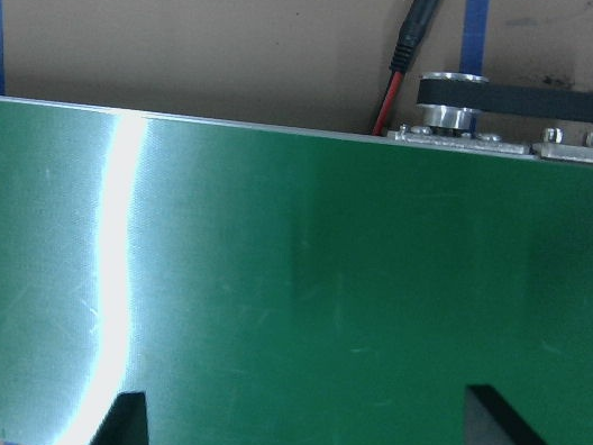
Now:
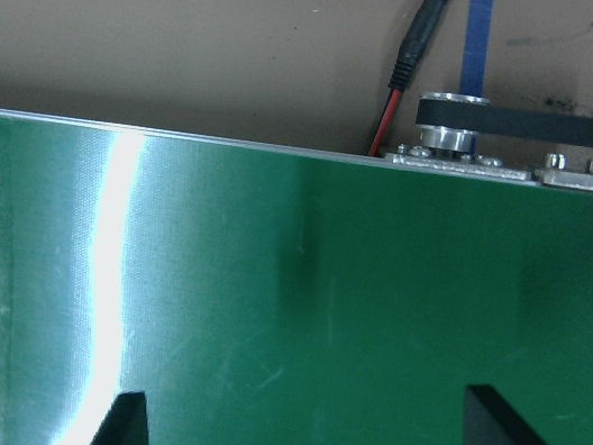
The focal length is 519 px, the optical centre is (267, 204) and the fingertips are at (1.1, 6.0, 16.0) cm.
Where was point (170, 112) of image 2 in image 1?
[175, 99]
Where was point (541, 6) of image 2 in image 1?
out of view
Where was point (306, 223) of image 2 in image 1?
[311, 203]
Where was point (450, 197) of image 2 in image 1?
[451, 173]
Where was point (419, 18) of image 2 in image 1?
[418, 1]
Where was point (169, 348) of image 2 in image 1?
[176, 341]
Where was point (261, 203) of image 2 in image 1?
[266, 186]
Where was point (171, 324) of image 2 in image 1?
[178, 315]
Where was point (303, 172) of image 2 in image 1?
[307, 152]
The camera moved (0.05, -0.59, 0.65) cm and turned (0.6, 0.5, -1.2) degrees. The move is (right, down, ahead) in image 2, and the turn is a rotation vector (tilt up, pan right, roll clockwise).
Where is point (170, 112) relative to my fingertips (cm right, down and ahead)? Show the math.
Same point in image 1: (175, 99)
Lens distortion: small
Corrected for the turn = (175, 99) rotated by (-0.6, -0.5, 1.2) degrees = (173, 103)
Disparity in y = 103 - 112 = -9 px, too small to triangulate
Depth ≈ 25.9 cm
Right of the camera = (x - centre x) · depth / focal length = (170 - 267) · 25.9 / 519 = -4.8 cm
Down from the camera = (y - centre y) · depth / focal length = (112 - 204) · 25.9 / 519 = -4.6 cm
From the fingertips = (right, down, depth) - fingertips = (-4.8, -4.6, 25.9) - (1.1, 6.0, 16.0) = (-5.9, -10.6, 9.9) cm
Between the fingers? no
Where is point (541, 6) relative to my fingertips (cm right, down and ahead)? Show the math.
Same point in image 1: out of view, so can't triangulate
Depth ≈ 23.0 cm
Right of the camera = (x - centre x) · depth / focal length = (541 - 267) · 23.0 / 519 = 12.1 cm
Down from the camera = (y - centre y) · depth / focal length = (6 - 204) · 23.0 / 519 = -8.8 cm
From the fingertips = (right, down, depth) - fingertips = (12.1, -8.8, 23.0) - (1.1, 6.0, 16.0) = (11.0, -14.8, 7.0) cm
Between the fingers? no
